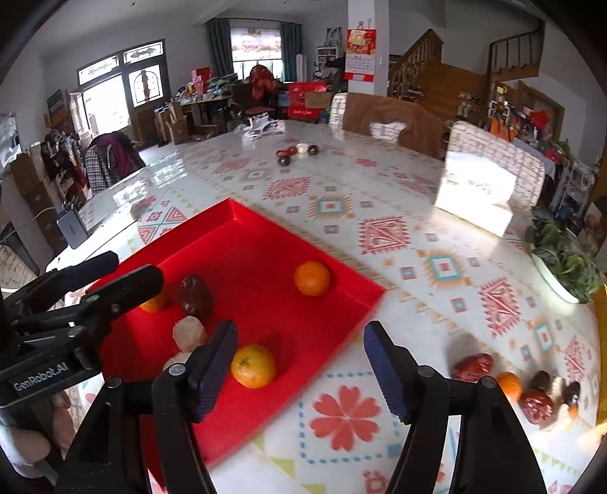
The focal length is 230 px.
### camera to the surface at (280,167) distance pls
Roughly is fine. Don't use digits.
Forty-five centimetres

### how far apart the surface at (385,408) and the surface at (287,98)
Roughly is fine. Don't use digits.
Three hundred seventy-nine centimetres

### Okay, the surface at (353,111) versus the surface at (360,80): which one's closer to the camera?
The surface at (353,111)

